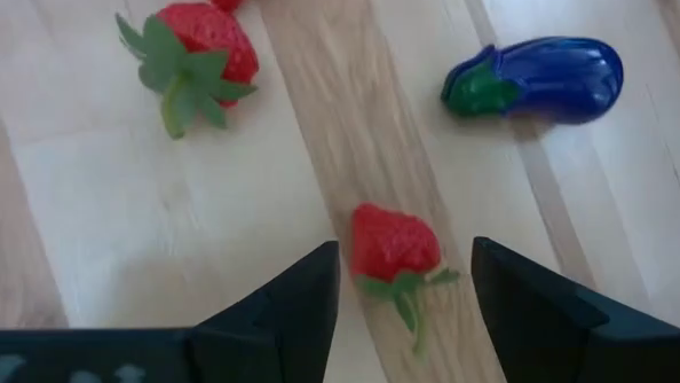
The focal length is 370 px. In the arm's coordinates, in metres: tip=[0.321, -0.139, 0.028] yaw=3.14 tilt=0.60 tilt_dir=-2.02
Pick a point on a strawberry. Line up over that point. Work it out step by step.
Strawberry: at (395, 257)
Going straight down, the gripper lands at: (397, 256)
Offset right in the image ≈ 0.000 m
Offset up in the image ≈ 0.000 m
Image right, in the arm's axes = (cos(yaw), sin(yaw)) = (cos(3.14), sin(3.14)) = (-1.000, 0.002)
Image up, in the arm's axes = (-sin(yaw), cos(yaw)) = (-0.002, -1.000)
Move = offset right · image right + offset up · image up = 0.000 · (-1.000, 0.002) + 0.000 · (-0.002, -1.000) = (0.000, 0.000) m
Goal = tip + move = (0.321, -0.139) + (0.000, 0.000) = (0.321, -0.139) m
Distance to move = √(0.000² + 0.000²) = 0.000 m
Lined up already (within 0.02 m)? 0.000 < 0.02, so yes
